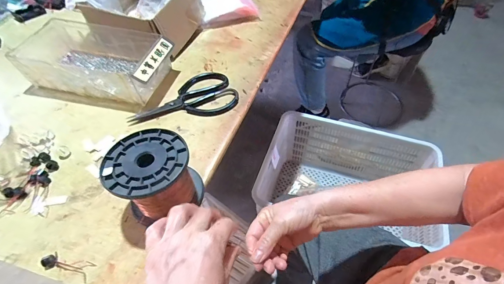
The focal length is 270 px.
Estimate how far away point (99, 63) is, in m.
0.47
